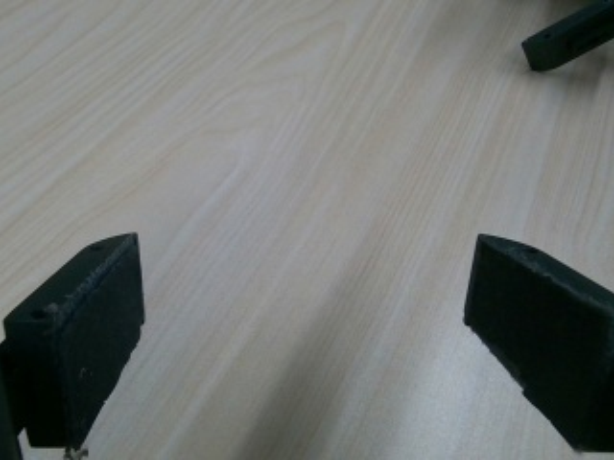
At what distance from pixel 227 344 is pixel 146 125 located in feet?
0.370

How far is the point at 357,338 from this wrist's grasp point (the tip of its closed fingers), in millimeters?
55

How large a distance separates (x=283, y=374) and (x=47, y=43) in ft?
0.707

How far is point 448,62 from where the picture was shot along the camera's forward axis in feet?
0.807

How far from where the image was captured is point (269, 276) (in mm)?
161

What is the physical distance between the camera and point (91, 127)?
18.7 centimetres

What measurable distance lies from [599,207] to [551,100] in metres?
0.071

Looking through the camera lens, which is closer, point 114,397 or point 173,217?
point 114,397

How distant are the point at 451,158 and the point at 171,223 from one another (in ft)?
0.442

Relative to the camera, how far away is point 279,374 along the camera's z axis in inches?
5.64

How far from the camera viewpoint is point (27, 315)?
59mm

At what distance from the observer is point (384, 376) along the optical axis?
0.148 m

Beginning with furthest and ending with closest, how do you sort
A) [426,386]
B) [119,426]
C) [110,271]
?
[426,386] > [119,426] > [110,271]

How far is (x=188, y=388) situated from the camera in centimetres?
13.7

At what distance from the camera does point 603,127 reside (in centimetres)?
23.1

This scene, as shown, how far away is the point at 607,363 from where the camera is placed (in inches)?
2.70

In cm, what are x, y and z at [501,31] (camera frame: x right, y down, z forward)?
(12.0, -12.3, 26.9)

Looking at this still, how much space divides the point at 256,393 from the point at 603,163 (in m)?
0.200

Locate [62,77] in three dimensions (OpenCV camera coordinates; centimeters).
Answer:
(-12.6, -7.9, 20.2)

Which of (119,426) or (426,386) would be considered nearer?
(119,426)

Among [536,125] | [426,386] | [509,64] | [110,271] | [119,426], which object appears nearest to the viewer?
[110,271]

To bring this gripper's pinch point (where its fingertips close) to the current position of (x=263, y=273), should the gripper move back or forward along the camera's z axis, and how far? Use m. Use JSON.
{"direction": "forward", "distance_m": 0.048}

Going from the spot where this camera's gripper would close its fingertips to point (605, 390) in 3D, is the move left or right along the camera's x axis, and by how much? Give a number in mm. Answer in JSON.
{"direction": "right", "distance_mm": 48}

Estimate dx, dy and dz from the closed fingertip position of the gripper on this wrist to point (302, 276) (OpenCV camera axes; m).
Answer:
(-0.001, 0.011, 0.050)

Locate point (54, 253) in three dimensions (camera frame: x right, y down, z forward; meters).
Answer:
(-0.098, 0.009, 0.153)

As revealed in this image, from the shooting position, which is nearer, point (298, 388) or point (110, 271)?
point (110, 271)
